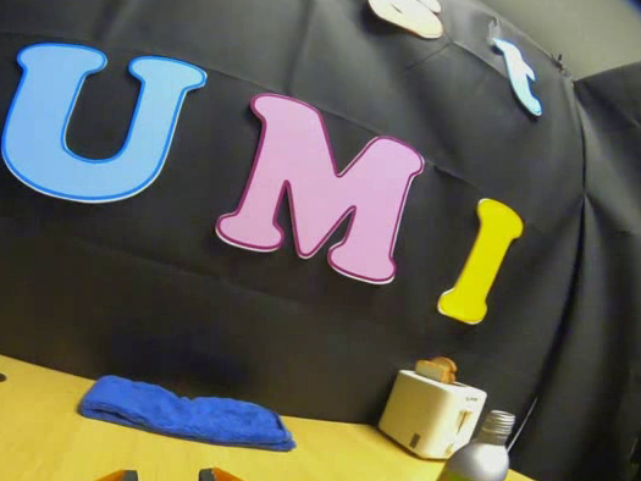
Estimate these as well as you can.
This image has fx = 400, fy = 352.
The surface at x=423, y=194 appears at a camera distance of 86.1 centimetres.
The folded blue towel at x=187, y=415 appears at a camera distance of 56.2 centimetres.
The surface at x=311, y=338 appears at a camera distance of 77.1 centimetres.
The surface at x=456, y=307 appears at a camera distance of 89.0 centimetres.
The surface at x=464, y=270 appears at a camera distance of 89.4 centimetres.
The surface at x=254, y=245 appears at a camera distance of 71.0 centimetres.
The surface at x=380, y=329 appears at a camera distance of 83.0 centimetres.
